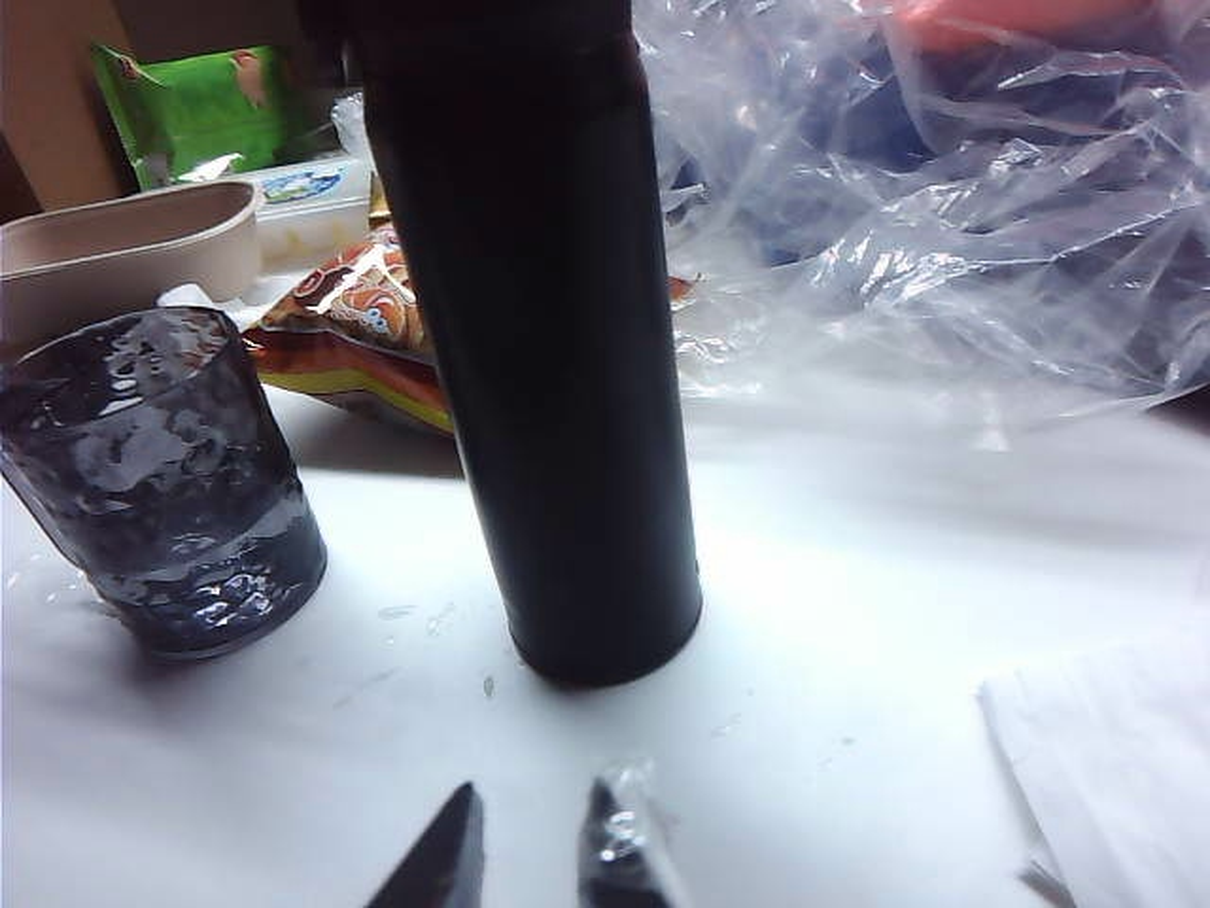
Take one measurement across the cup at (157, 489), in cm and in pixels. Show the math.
True size ≈ 12.1 cm
Edge pixels: (89, 328), (226, 652)
Apparent size = sqrt((226 - 89)^2 + (652 - 328)^2) = 352 px
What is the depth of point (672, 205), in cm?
41.4
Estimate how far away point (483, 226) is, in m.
0.175
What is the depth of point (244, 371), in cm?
27.7
